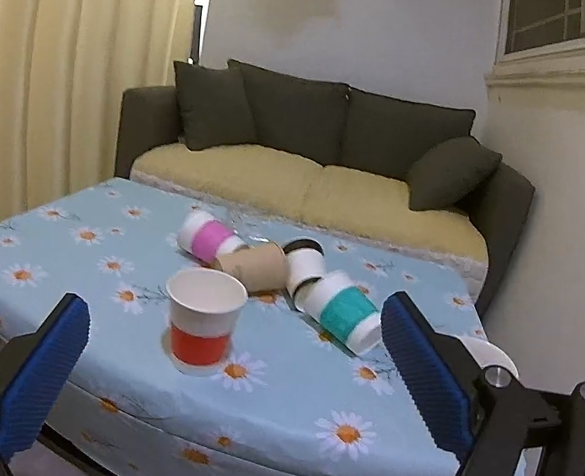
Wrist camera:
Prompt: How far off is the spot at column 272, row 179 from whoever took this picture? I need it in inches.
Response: 46.4

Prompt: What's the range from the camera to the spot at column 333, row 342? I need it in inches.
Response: 18.1

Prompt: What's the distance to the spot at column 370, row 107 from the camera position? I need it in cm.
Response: 146.7

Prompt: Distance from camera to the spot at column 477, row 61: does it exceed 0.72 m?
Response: yep

